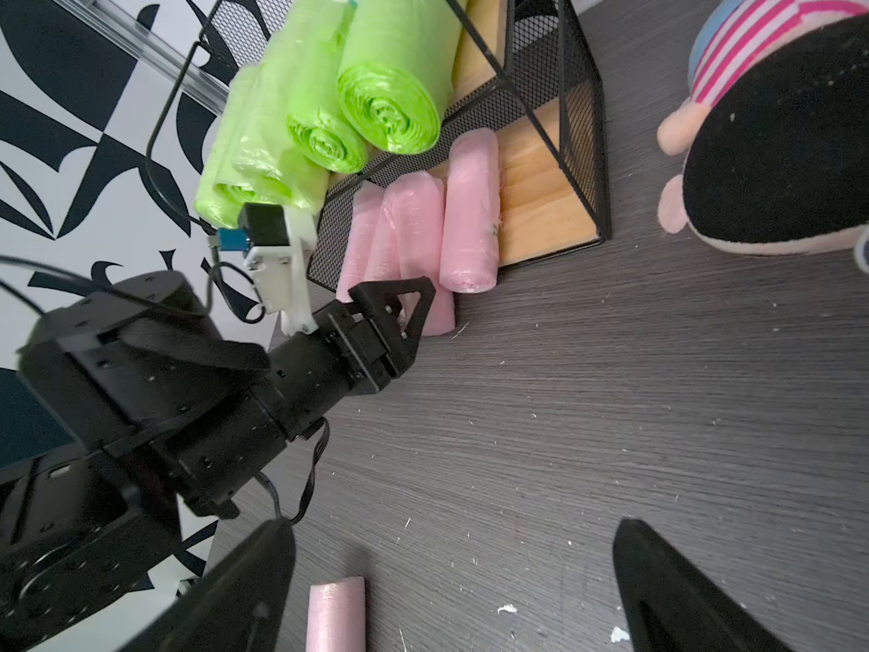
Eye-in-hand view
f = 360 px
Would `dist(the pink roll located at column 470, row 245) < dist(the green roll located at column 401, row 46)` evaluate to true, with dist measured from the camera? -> no
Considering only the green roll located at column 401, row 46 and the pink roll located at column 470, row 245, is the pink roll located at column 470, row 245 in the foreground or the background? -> the background
